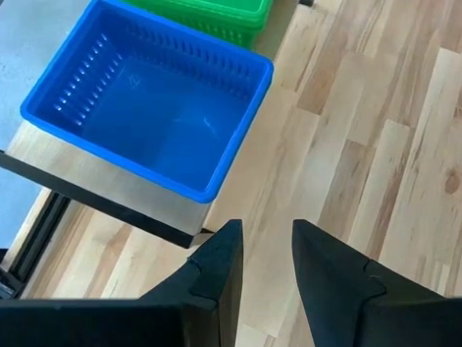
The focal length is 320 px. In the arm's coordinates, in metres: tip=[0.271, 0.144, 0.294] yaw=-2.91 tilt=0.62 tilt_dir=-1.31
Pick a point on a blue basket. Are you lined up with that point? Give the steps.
Blue basket: pixel (148, 103)
Going straight down, the gripper lands at: (258, 260)
Offset right in the image ≈ -0.100 m
Offset up in the image ≈ 0.134 m
Image right, in the arm's axes = (cos(yaw), sin(yaw)) = (cos(-2.91), sin(-2.91)) = (-0.973, -0.230)
Image up, in the arm's axes = (-sin(yaw), cos(yaw)) = (0.230, -0.973)
Move = offset right * image right + offset up * image up = -0.100 * (-0.973, -0.230) + 0.134 * (0.230, -0.973) = (0.128, -0.107) m
Target = tip + move = (0.271, 0.144) + (0.128, -0.107) = (0.399, 0.037) m
Length of the move = sqrt(0.128^2 + (-0.107)^2) = 0.167 m
Lined up (within 0.02 m)? 0.167 >= 0.02, so no
